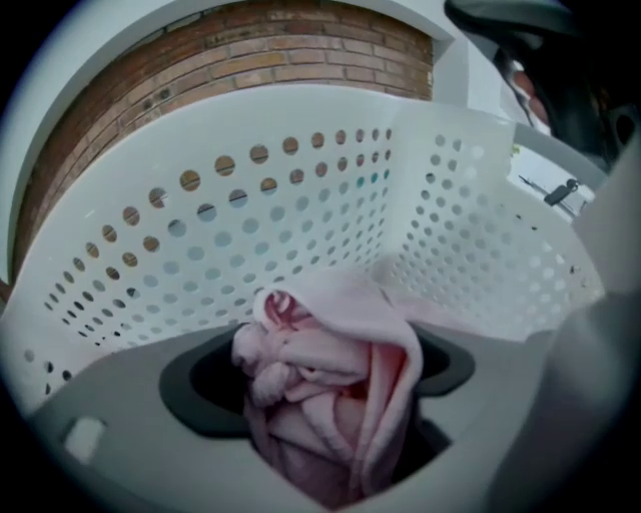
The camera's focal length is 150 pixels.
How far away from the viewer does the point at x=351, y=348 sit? 3.1 inches
